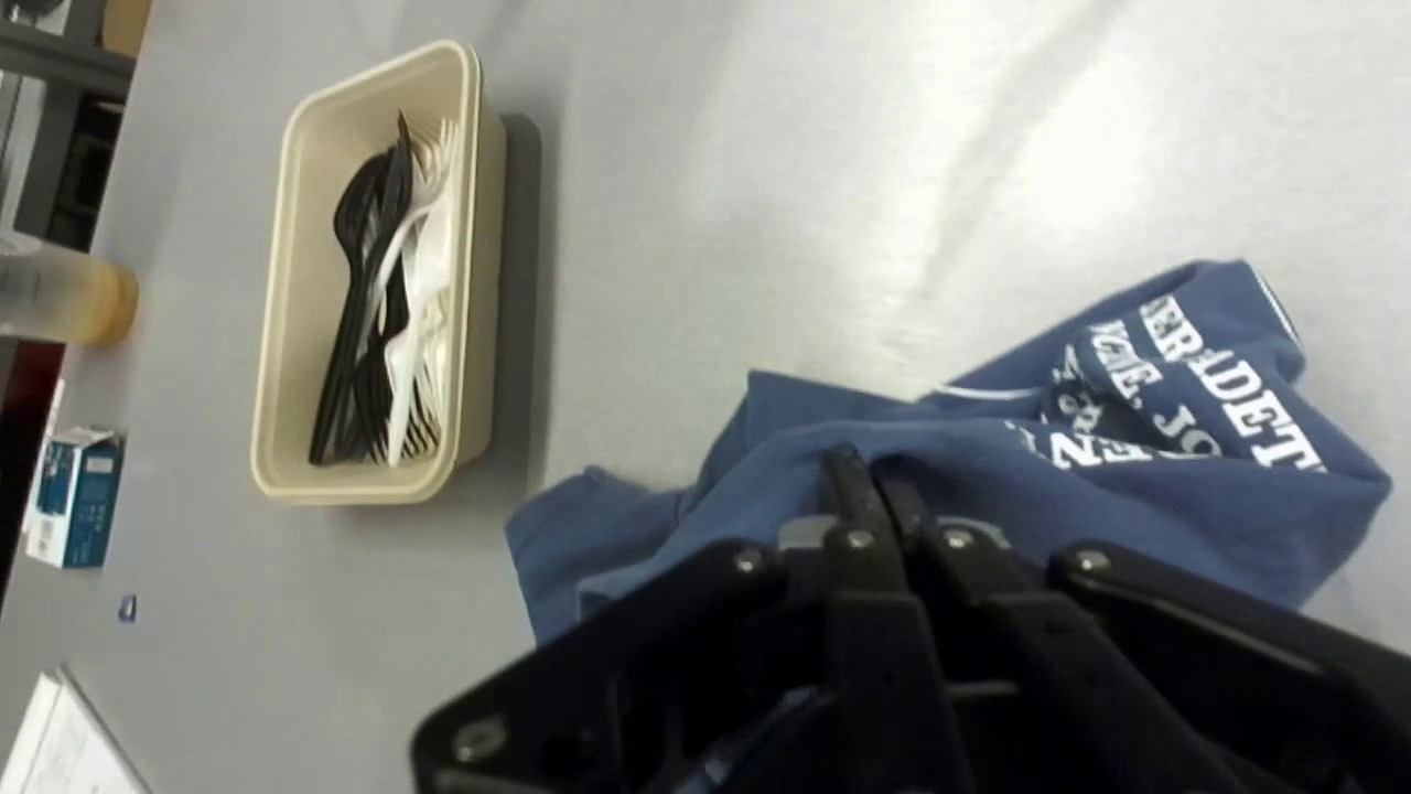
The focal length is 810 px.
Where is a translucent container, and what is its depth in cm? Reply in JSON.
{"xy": [54, 293], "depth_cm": 58.0}
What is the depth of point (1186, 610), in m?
0.107
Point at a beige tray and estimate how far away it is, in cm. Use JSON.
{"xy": [308, 243], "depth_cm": 45.5}
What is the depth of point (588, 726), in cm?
8.9
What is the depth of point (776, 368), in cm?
32.7
